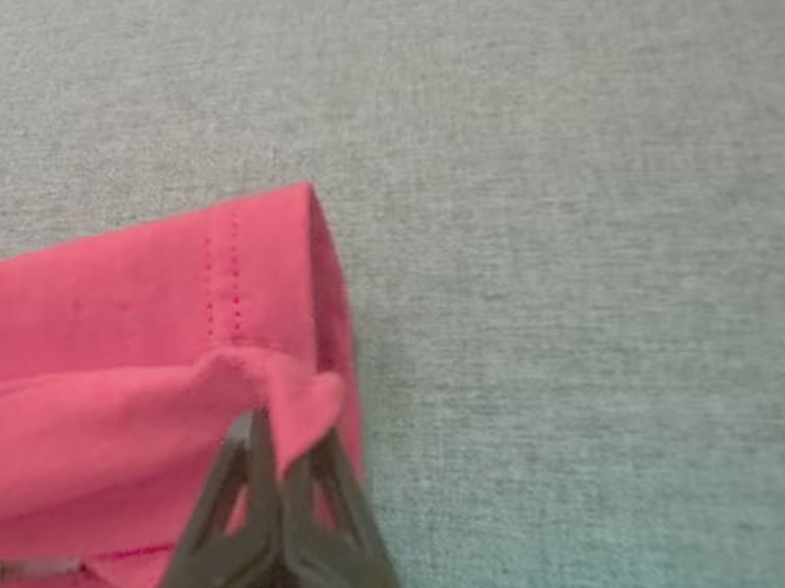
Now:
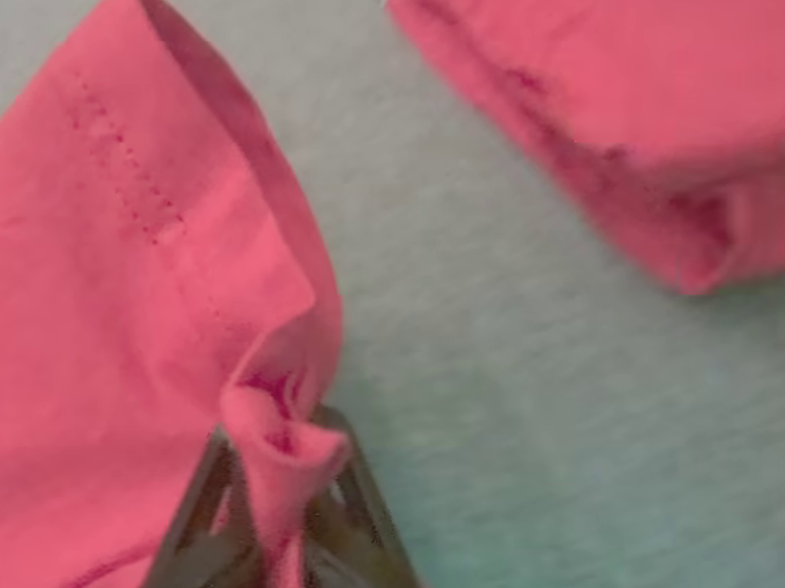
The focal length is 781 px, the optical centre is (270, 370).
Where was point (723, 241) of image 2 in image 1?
out of view
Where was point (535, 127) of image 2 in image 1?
out of view
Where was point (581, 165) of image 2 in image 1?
out of view
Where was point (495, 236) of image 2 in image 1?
out of view
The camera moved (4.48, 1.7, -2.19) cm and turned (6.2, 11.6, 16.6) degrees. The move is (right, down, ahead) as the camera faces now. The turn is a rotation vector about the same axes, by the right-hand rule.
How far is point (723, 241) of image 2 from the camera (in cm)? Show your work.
Same point in image 1: out of view, so can't triangulate
Depth by eye ≈ 13.6 cm
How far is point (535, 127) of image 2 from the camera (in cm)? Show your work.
Same point in image 1: out of view, so can't triangulate
Depth by eye ≈ 17.2 cm
